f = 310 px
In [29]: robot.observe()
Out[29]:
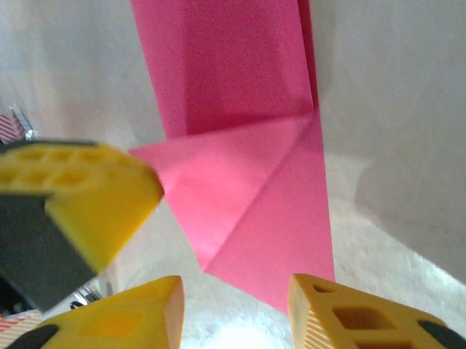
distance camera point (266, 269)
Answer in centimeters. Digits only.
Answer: 15.0
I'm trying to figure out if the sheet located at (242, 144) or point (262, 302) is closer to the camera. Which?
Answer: sheet located at (242, 144)
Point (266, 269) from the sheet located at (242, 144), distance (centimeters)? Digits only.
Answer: 6.3
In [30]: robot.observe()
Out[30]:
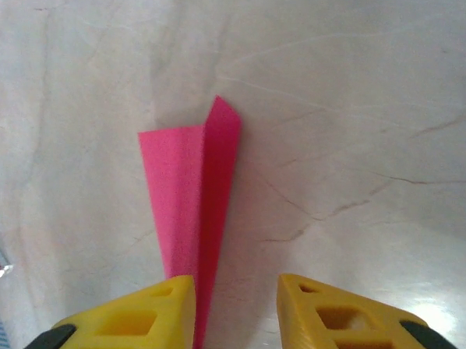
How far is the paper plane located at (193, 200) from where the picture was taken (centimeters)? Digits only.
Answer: 16.7
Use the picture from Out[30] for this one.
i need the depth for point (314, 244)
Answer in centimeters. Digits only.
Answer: 13.3
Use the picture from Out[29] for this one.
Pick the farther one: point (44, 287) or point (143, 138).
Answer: point (143, 138)
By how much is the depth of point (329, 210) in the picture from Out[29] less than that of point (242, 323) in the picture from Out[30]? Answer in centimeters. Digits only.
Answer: 5.7
